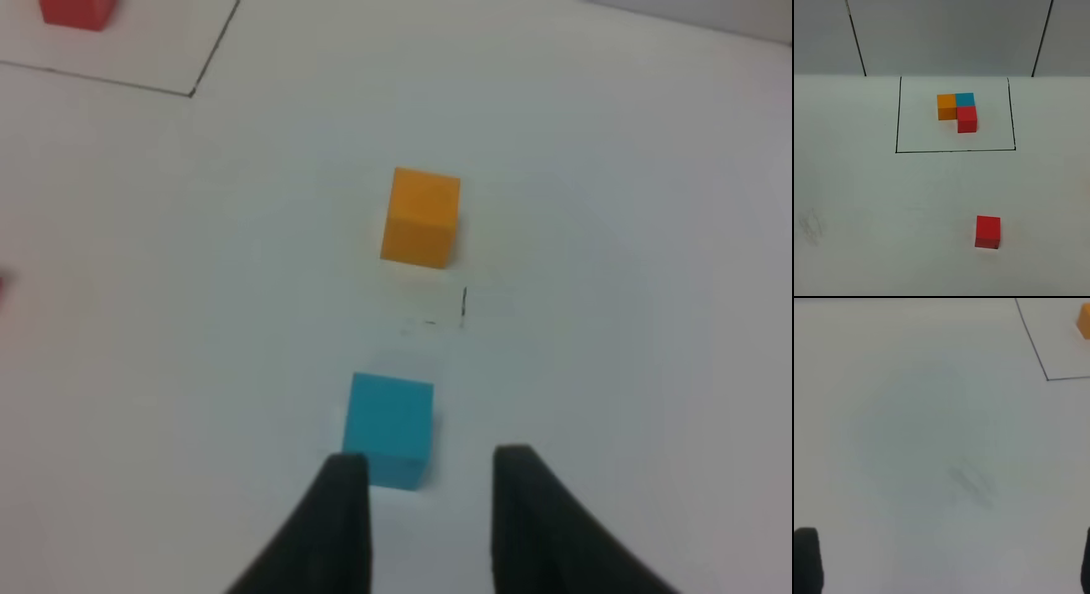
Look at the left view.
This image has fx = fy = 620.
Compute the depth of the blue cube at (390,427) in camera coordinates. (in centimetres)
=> 33
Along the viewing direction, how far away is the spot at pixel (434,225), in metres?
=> 0.41
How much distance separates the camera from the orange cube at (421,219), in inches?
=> 16
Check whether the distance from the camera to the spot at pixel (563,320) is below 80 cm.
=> yes
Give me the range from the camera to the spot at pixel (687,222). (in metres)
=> 0.51
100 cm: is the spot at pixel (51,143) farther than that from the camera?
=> no
